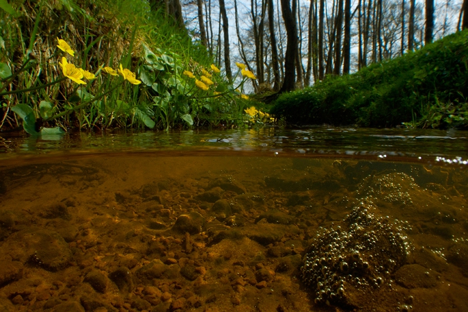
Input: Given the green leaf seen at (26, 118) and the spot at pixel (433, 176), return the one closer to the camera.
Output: Going with the spot at pixel (433, 176).
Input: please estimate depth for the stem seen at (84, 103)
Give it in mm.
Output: The camera is 520 mm from the stem seen at (84, 103).
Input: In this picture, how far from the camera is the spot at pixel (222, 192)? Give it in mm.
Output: 465 mm from the camera.
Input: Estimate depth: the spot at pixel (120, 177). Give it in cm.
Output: 48.4 cm from the camera.
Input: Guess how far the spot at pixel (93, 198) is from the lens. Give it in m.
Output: The camera is 0.436 m from the spot at pixel (93, 198).
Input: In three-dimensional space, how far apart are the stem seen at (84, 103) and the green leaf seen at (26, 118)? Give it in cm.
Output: Straight line: 9.0 cm.
